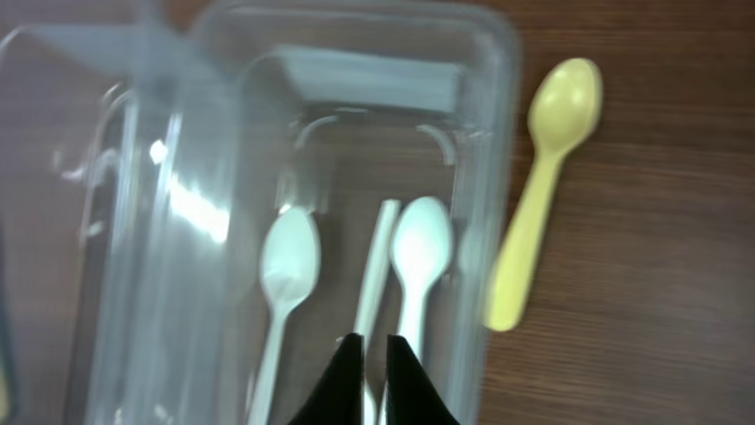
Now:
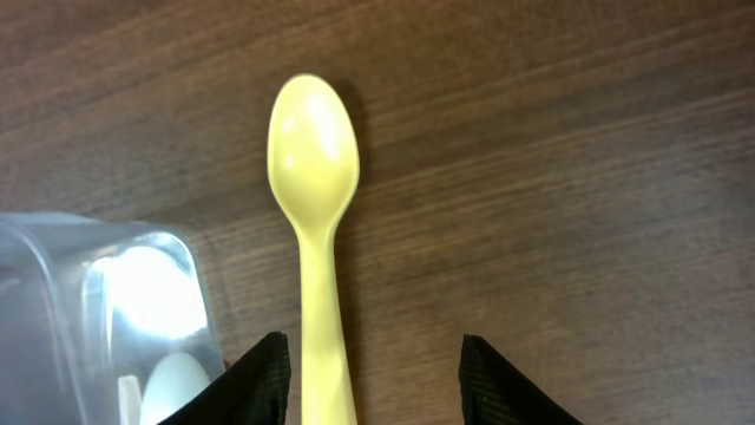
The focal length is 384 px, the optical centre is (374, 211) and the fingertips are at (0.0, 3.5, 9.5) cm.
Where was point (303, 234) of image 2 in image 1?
[545, 151]
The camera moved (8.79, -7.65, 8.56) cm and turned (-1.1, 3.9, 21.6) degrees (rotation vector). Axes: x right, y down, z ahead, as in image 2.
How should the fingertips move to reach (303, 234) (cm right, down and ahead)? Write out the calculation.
Same point in image 1: (545, 151)
Lens distortion: small
Corrected for the turn = (545, 151) rotated by (1.1, -3.9, -21.6) degrees = (481, 92)
Disparity in x = 481 − 303 = 178 px
Pixels from centre = 481 − 374 = 107 px
Depth = (focal length × move right − pixels from centre × move ahead) / disparity = (384 × 8.79 − 107 × 8.56) / 178 = (3375.36 − 915.92) / 178 = 2459.44 / 178 = 13.8 cm
Right of the camera = (x − centre x) × depth / focal length = (303 − 374) × 13.8 / 384 = -2.6 cm
Down from the camera = (y − centre y) × depth / focal length = (234 − 211) × 13.8 / 384 = 0.8 cm
From the fingertips = (right, down, depth) − fingertips = (-2.6, 0.8, 13.8) − (0.0, 3.5, 9.5) = (-2.6, -2.7, 4.3) cm
Is that point where the fingertips would close? no
